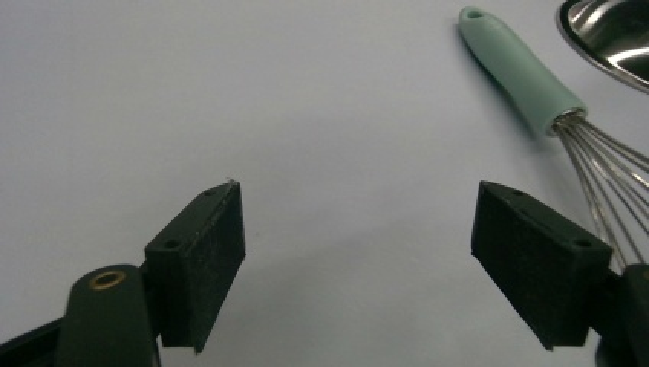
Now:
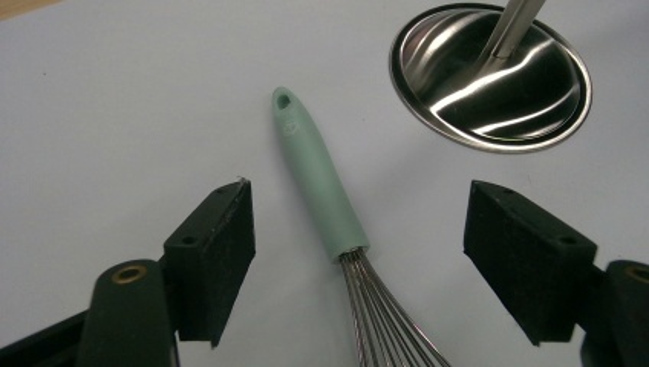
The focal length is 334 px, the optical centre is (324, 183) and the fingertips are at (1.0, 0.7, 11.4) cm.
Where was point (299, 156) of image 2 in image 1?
[499, 47]
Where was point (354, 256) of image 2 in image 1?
[566, 121]
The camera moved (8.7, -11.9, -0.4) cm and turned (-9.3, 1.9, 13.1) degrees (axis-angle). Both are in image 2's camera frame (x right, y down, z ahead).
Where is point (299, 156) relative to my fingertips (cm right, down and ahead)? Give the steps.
Same point in image 1: (499, 47)
Lens distortion: small
With the camera's turn undone = (499, 47) rotated by (9.3, -1.9, -13.1) degrees = (457, -57)
Disparity in y = -57 - 156 = -213 px
Pixels from centre = -57 - 183 = -240 px
Depth = (focal length * move down - pixels from centre * move ahead) / disparity = (334 * (-11.9) - (-240) * (-0.4)) / (-213) = (-3974.6 - 96) / (-213) = -4070.6 / (-213) = 19.1 cm
Right of the camera = (x - centre x) * depth / focal length = (299 - 324) * 19.1 / 334 = -1.4 cm
Down from the camera = (y - centre y) * depth / focal length = (156 - 183) * 19.1 / 334 = -1.5 cm
Offset = (right, down, depth) - fingertips = (-1.4, -1.5, 19.1) - (1.0, 0.7, 11.4) = (-2.4, -2.2, 7.7) cm
Between the fingers? no
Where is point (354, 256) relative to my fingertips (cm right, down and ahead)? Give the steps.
Same point in image 1: (566, 121)
Lens distortion: small
With the camera's turn undone = (566, 121) rotated by (9.3, -1.9, -13.1) degrees = (536, 10)
Disparity in y = 10 - 256 = -246 px
Pixels from centre = 10 - 183 = -173 px
Depth = (focal length * move down - pixels from centre * move ahead) / disparity = (334 * (-11.9) - (-173) * (-0.4)) / (-246) = (-3974.6 - 69.2) / (-246) = -4043.8 / (-246) = 16.4 cm
Right of the camera = (x - centre x) * depth / focal length = (354 - 324) * 16.4 / 334 = 1.5 cm
Down from the camera = (y - centre y) * depth / focal length = (256 - 183) * 16.4 / 334 = 3.6 cm
Offset = (right, down, depth) - fingertips = (1.5, 3.6, 16.4) - (1.0, 0.7, 11.4) = (0.5, 2.9, 5.0) cm
Between the fingers? no
